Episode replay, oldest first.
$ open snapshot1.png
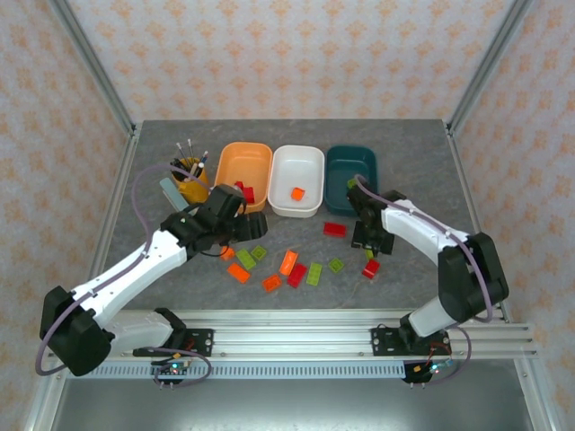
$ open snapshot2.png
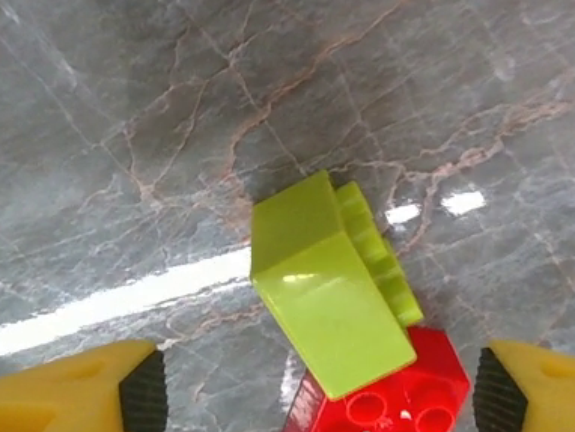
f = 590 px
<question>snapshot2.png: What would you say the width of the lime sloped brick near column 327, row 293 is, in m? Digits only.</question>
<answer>0.025</answer>
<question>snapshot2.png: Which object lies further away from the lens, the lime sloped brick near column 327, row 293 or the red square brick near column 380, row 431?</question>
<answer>red square brick</answer>
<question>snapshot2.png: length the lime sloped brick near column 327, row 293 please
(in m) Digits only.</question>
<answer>0.042</answer>
